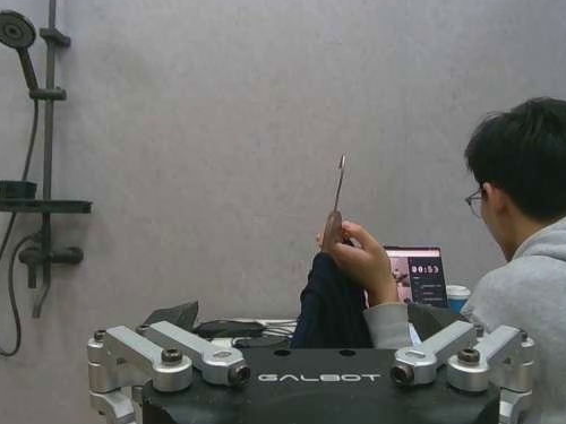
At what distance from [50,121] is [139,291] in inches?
24.04

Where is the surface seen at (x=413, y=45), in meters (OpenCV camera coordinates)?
(0.442, -0.562, 1.489)

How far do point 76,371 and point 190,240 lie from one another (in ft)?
1.862

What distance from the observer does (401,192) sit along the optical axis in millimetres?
1488

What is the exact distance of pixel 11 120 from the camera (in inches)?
56.61

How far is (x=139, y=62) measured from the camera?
1455mm

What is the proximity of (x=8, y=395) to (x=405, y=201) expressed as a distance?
4.754 feet

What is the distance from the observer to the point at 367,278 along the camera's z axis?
68.4 cm

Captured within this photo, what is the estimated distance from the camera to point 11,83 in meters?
1.438

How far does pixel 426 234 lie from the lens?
4.894 ft

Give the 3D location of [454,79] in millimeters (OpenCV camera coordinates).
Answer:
(581, -448, 1494)

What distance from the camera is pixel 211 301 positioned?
146.2 cm

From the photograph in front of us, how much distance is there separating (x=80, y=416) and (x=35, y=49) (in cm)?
121.3

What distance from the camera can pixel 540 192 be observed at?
640mm

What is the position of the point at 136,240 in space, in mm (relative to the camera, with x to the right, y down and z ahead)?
(-479, 93, 1454)

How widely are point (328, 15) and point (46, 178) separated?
105.6 cm

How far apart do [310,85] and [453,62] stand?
492mm

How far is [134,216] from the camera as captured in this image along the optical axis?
1.453m
